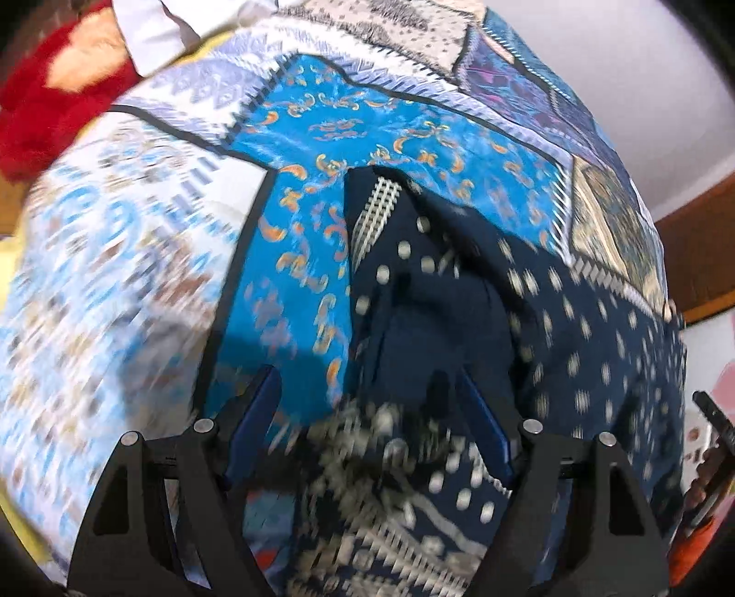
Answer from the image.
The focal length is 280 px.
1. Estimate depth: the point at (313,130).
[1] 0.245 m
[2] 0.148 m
2
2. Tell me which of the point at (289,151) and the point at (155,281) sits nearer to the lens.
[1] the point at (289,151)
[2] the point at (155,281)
2
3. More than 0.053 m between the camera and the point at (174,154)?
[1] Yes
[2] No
1
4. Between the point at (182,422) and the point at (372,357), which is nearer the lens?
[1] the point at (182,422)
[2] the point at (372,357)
1
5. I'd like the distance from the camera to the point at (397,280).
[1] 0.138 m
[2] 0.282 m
1
